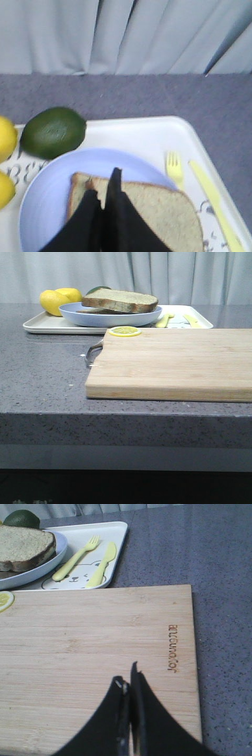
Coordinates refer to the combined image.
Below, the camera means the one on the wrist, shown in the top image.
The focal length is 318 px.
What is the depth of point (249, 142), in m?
0.594
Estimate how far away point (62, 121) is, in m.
0.396
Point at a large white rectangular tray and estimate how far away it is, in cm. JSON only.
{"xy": [115, 133], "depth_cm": 49.4}
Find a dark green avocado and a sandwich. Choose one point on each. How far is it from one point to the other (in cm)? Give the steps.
Dark green avocado: at (52, 132), depth ≈ 38.9 cm
Sandwich: at (167, 221), depth ≈ 37.2 cm
Offset across the image ≈ 17.2 cm
Depth offset = 38.9 − 37.2 = 1.7 cm
Distance = √(offset across the image² + depth offset²) = √(17.2² + 1.7²) = 17.3 cm
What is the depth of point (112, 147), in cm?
48.0
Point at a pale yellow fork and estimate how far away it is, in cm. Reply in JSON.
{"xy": [174, 171], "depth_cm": 48.7}
